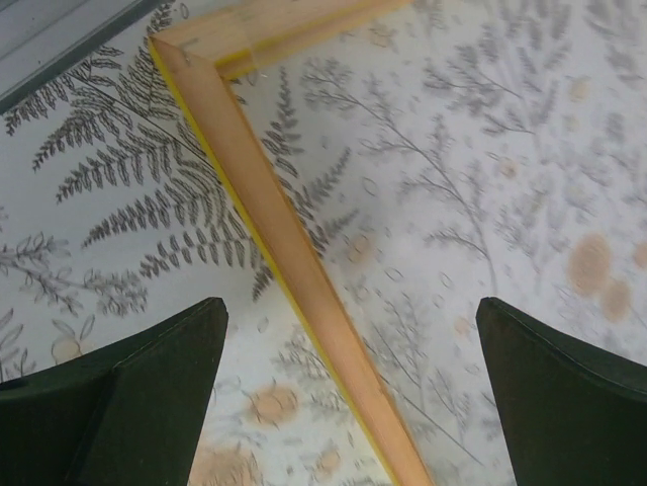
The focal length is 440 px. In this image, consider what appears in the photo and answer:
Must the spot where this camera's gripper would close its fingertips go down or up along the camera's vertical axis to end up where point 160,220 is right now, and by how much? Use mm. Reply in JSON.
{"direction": "up", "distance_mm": 29}

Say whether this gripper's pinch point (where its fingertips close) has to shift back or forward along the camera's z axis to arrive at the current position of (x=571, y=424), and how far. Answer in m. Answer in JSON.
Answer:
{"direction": "back", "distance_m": 0.068}

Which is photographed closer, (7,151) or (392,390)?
(7,151)

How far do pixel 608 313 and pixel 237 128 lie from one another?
0.264 metres

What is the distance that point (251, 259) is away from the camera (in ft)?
0.611

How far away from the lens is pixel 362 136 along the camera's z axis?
0.196 m

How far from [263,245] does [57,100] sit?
3.36 inches

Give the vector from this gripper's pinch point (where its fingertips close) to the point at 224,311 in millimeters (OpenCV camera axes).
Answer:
(-44, 3, 2)

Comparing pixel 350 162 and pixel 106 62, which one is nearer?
pixel 106 62

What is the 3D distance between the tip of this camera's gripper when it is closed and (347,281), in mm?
55

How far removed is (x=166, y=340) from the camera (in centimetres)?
10.5

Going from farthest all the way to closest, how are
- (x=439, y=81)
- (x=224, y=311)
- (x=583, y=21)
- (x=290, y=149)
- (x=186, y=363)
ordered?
(x=583, y=21), (x=439, y=81), (x=290, y=149), (x=224, y=311), (x=186, y=363)

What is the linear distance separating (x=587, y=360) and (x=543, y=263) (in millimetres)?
181

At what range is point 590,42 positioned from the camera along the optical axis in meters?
0.236

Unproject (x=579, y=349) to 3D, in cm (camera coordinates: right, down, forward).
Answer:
(5.7, 2.4, 9.1)

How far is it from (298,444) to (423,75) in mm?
184

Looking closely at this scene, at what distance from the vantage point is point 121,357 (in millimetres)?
92

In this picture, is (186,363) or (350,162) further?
(350,162)

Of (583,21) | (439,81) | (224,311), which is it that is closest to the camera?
(224,311)

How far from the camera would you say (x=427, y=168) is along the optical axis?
210 millimetres

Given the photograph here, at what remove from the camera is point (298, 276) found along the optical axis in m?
0.180

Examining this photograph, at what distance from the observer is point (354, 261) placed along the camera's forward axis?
203 millimetres

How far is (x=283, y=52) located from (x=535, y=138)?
0.146 m

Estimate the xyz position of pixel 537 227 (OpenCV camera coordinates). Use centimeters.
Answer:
(12.4, -0.9, 24.1)

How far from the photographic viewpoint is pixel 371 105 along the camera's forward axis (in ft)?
0.640

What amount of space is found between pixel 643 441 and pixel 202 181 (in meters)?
0.159

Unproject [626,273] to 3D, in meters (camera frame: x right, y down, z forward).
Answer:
(0.204, 0.021, 0.275)
